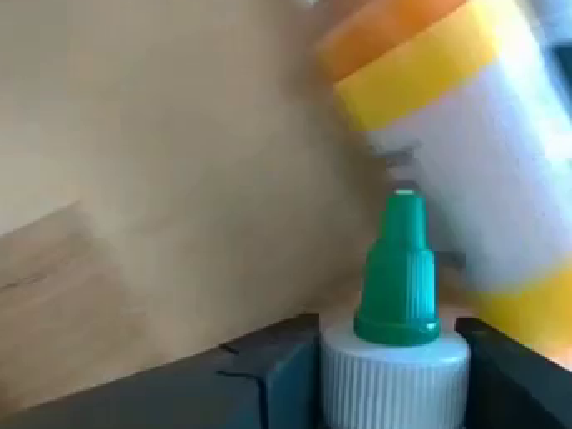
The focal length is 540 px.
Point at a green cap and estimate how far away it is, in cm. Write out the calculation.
Location: (396, 320)
Edge pixels: (366, 267), (434, 267)
Size in pixels = 434 − 366 = 68 px
Real size ≈ 1.2 cm
Depth = focal length × real size ÷ size in pixels = 540 × 1.2 ÷ 68 = 9.5 cm
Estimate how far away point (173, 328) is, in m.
0.12
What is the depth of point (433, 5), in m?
0.09
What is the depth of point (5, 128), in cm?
10.2
